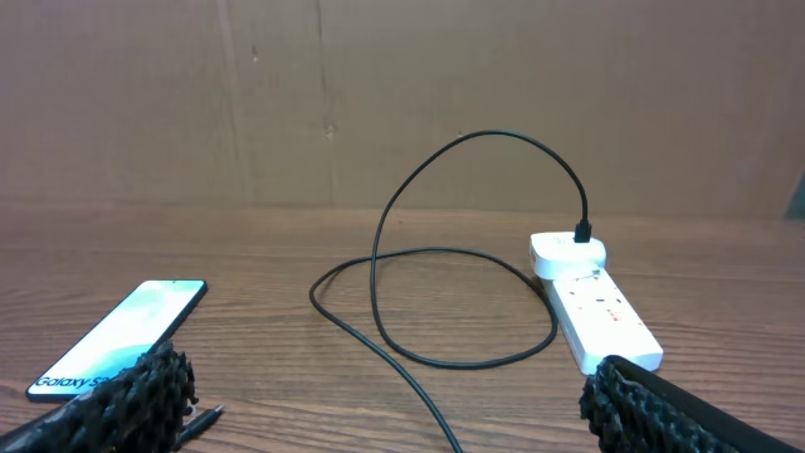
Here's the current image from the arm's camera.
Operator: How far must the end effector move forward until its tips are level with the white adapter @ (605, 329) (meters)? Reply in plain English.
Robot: Depth-wise, along the approach, the white adapter @ (605, 329) lies in front of the fingers by 0.200 meters.
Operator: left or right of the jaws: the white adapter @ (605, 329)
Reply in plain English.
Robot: Relative to my fingers, the white adapter @ (605, 329) is on my right.
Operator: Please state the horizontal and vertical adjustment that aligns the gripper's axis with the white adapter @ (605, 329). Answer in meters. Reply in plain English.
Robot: The sideways and vertical offset from the gripper's axis to the white adapter @ (605, 329) is 0.170 meters right and 0.147 meters down.
